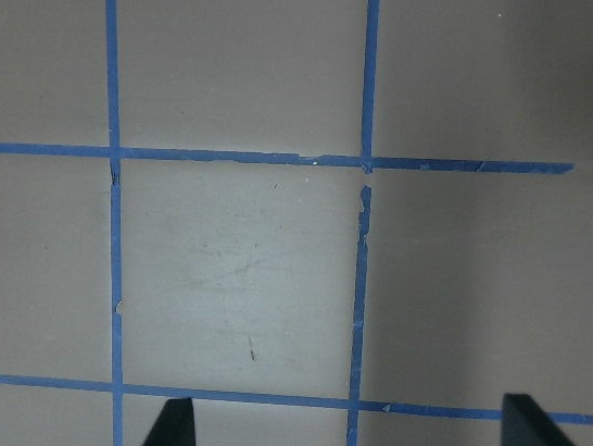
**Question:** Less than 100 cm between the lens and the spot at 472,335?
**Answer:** yes

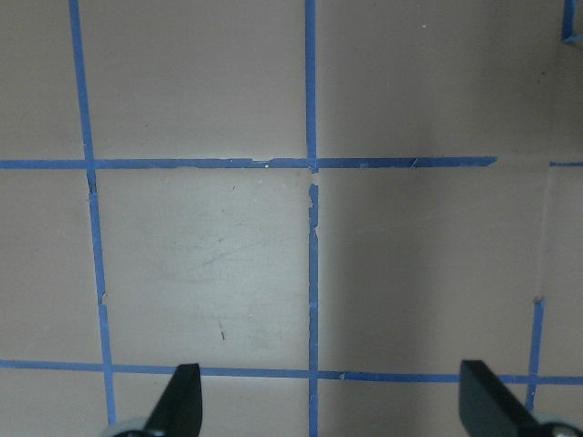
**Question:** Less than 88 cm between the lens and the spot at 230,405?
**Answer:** yes

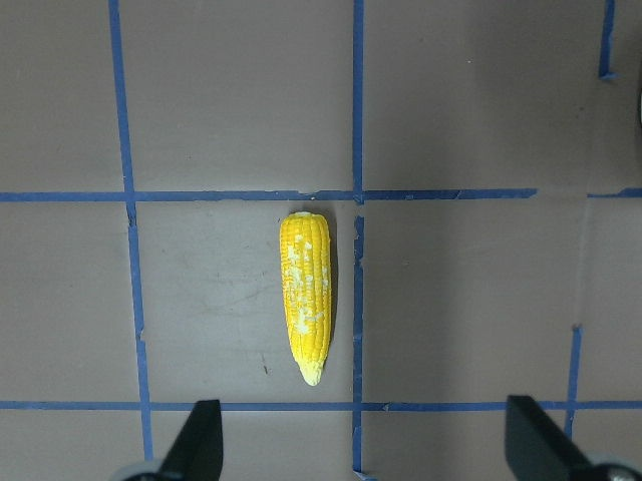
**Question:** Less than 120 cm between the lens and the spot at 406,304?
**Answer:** yes

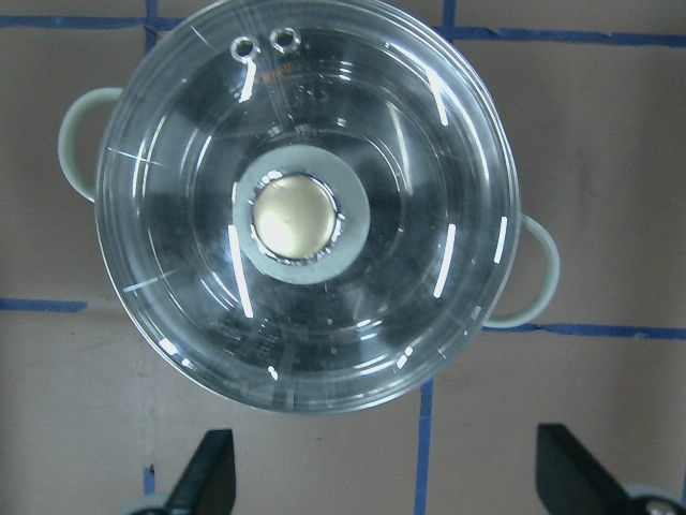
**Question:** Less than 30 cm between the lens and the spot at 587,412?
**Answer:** no

